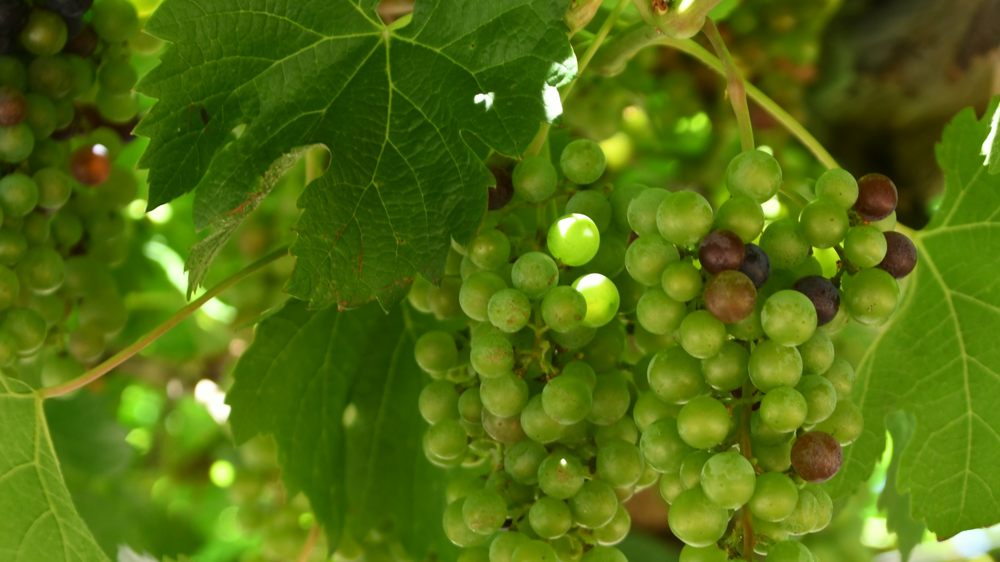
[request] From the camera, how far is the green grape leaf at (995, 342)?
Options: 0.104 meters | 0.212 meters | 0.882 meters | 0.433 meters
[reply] 0.433 meters
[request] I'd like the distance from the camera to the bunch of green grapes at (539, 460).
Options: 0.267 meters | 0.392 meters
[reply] 0.392 meters
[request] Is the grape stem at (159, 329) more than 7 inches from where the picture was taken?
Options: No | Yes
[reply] Yes
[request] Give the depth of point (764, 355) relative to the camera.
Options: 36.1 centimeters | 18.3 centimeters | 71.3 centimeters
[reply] 36.1 centimeters
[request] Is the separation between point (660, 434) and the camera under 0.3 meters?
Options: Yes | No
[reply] No
